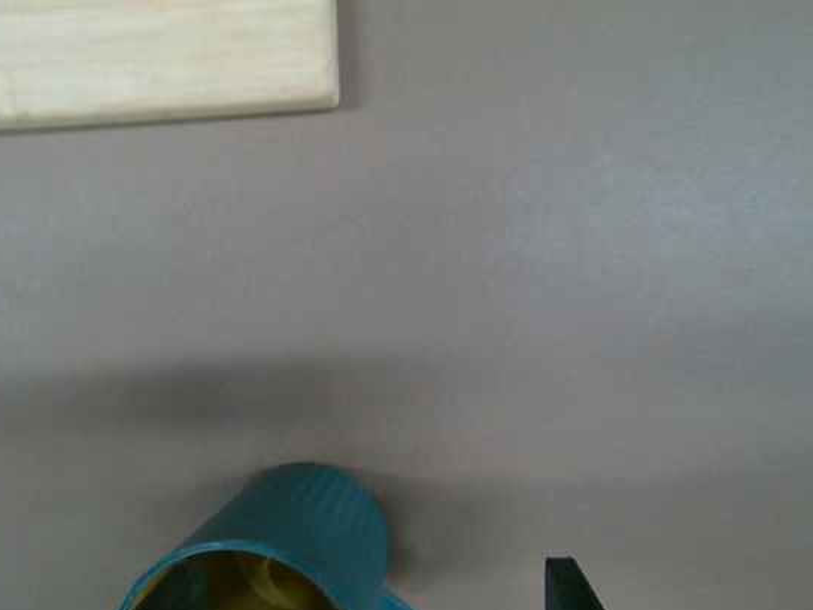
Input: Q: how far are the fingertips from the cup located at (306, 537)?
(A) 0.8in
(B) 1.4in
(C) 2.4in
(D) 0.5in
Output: (B)
